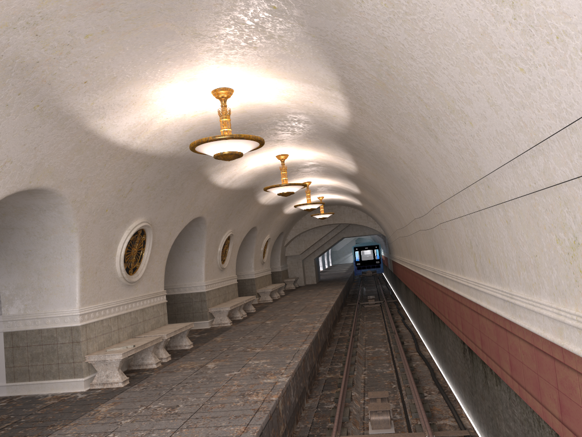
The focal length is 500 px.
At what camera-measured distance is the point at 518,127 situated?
2893 millimetres

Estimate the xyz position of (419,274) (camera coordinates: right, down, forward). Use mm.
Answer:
(3099, 1348, 12132)

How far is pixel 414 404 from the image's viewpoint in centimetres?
835

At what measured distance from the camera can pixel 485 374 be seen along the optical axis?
624 cm

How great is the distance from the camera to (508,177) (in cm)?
347

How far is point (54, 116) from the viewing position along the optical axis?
18.3 ft

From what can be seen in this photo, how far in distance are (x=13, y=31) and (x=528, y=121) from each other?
13.2ft

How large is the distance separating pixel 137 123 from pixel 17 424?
4062 millimetres

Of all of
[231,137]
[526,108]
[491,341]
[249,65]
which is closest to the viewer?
[526,108]

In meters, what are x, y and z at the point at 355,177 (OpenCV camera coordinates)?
(1.68, -1.07, 13.11)

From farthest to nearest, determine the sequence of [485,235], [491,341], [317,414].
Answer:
[317,414], [491,341], [485,235]

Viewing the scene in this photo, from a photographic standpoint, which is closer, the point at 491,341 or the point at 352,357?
the point at 491,341

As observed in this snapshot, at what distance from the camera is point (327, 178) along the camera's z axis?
1558 centimetres

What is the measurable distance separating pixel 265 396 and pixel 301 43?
418cm

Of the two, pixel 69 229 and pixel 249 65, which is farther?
pixel 69 229

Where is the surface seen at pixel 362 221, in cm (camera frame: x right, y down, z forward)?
(361, 13, 2550)

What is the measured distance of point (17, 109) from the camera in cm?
507

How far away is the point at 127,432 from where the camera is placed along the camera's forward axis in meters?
5.41

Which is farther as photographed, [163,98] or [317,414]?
[317,414]

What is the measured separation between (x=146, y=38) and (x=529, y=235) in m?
3.94

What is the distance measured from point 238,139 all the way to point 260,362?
391cm

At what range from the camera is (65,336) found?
767 centimetres

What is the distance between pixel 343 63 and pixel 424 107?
988mm
